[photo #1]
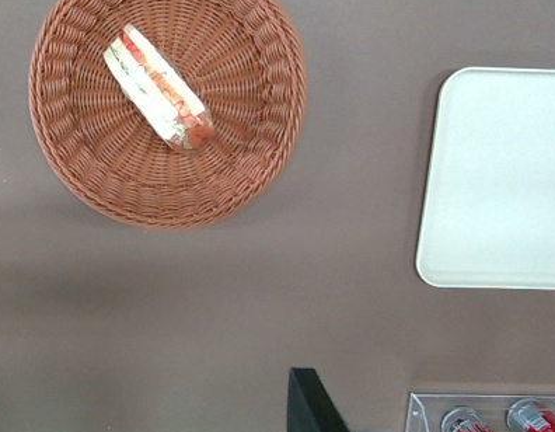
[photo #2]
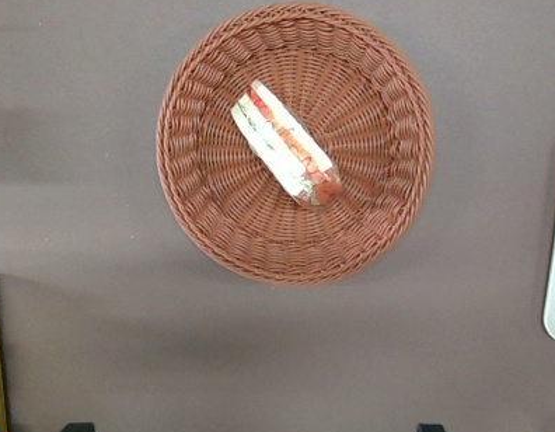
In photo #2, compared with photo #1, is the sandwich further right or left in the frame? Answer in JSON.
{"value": "right"}
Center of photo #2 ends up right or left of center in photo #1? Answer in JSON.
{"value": "left"}
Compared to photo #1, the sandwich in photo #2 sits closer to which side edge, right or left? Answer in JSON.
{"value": "right"}
